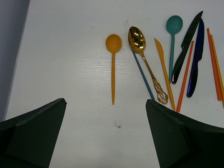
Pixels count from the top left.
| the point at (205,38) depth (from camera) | 35cm |
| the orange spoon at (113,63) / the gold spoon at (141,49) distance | 8cm |
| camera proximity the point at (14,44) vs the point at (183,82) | The point at (183,82) |
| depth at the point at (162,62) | 34cm |
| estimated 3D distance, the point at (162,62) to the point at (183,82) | 7cm |
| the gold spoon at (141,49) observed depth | 34cm |
